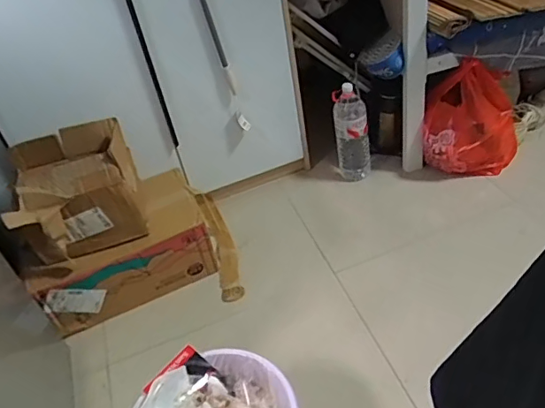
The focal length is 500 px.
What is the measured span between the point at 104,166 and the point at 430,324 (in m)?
0.879

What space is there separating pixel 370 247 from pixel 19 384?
90.8cm

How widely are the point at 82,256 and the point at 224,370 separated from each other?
52.9 cm

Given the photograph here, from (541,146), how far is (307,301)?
1.045 m

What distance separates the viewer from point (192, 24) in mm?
1276

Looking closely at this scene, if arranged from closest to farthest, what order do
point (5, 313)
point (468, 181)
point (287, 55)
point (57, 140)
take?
point (5, 313), point (57, 140), point (287, 55), point (468, 181)

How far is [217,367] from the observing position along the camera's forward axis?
0.924m

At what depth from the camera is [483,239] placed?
1479 millimetres

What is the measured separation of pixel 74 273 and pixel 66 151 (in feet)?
0.980

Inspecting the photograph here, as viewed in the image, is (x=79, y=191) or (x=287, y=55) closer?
(x=79, y=191)

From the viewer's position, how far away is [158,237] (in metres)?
1.323

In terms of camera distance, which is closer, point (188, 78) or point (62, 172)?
point (62, 172)

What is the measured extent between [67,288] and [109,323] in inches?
6.00

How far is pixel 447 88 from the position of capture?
4.836 feet

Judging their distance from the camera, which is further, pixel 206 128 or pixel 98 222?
pixel 206 128

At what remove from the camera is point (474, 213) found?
1.537 meters

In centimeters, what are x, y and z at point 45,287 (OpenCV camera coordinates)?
(-53.1, 19.5, 125.7)

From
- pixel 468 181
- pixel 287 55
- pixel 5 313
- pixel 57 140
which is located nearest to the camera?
pixel 5 313

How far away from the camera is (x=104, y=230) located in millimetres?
1258

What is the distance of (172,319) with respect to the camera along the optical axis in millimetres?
1334

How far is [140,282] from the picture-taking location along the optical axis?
1349 mm

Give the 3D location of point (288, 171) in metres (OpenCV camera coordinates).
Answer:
(0.058, -0.110, 1.699)

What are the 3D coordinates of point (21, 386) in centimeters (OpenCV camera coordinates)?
(-51.9, 38.0, 112.9)
